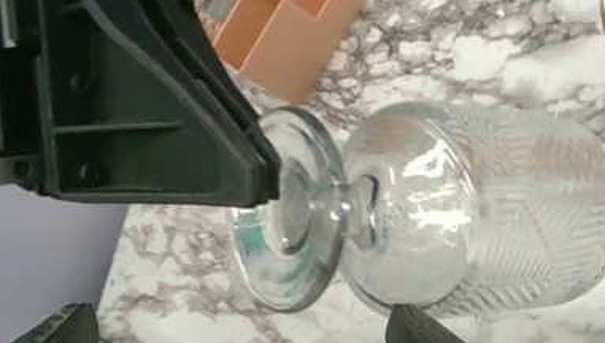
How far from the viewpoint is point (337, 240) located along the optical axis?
17.8 cm

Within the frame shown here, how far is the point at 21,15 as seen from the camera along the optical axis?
0.219 m

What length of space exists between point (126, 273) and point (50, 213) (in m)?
0.124

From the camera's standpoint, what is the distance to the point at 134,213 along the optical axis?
0.871 m

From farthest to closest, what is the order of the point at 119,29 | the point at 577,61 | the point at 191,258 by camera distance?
the point at 191,258, the point at 577,61, the point at 119,29

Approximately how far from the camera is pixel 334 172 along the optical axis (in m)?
0.171

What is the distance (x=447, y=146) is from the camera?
0.627 feet

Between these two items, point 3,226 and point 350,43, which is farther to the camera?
point 3,226

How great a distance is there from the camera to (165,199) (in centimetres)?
20.9

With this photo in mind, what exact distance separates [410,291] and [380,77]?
0.492m

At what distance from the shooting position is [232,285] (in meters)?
0.710

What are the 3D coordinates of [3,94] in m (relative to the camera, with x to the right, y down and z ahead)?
(-0.100, -0.026, 0.229)

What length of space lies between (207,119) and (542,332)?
375mm

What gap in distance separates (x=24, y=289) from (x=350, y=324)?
18.03 inches

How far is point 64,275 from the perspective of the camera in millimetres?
874

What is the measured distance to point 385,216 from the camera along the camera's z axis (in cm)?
18.8

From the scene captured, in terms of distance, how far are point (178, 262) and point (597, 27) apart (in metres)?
0.485

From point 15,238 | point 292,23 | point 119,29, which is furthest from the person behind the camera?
point 15,238

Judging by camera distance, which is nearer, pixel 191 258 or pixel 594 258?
pixel 594 258

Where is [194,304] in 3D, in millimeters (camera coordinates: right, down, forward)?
(-118, 145, 742)

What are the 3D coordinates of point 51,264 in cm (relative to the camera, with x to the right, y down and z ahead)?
(-32.1, 11.9, 86.1)

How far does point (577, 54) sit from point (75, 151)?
431mm

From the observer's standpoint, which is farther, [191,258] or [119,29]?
[191,258]
